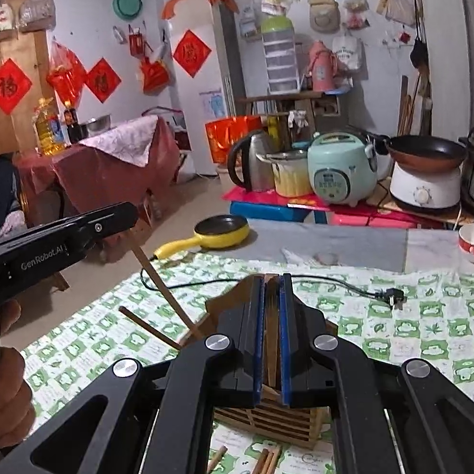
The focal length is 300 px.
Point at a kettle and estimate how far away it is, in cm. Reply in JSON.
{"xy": [257, 174], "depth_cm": 111.6}
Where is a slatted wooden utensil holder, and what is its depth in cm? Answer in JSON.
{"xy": [270, 419], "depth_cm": 24.8}
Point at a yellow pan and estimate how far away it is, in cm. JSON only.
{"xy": [225, 230], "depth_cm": 78.1}
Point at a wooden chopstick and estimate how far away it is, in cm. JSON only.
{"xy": [219, 454], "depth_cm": 24.8}
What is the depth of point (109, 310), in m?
0.51
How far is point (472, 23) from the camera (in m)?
1.40
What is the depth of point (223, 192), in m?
2.44
